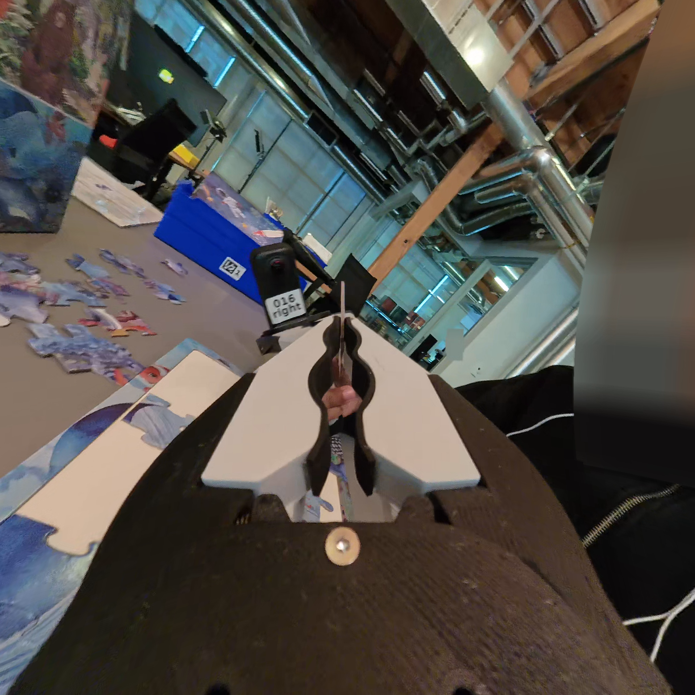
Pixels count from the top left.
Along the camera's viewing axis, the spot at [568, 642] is 4cm out.
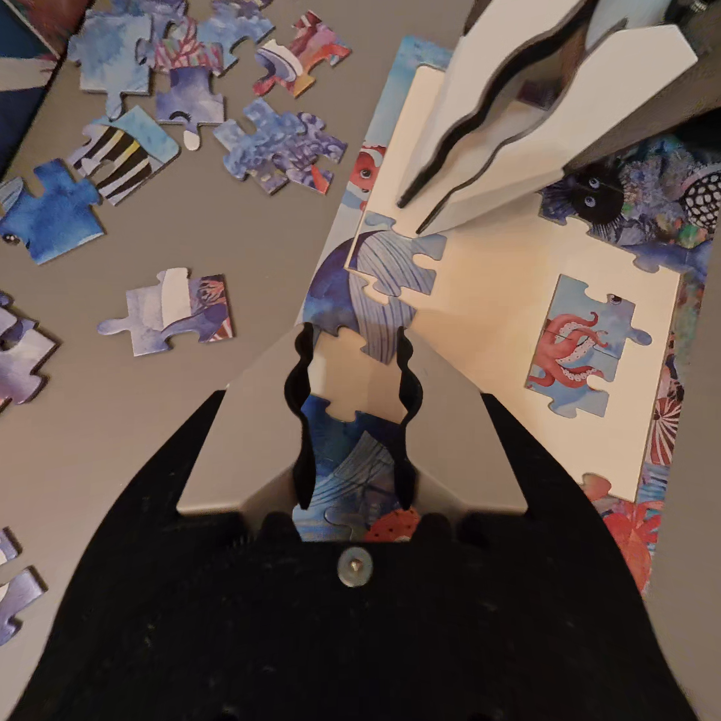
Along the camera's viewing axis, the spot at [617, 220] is 18cm out.
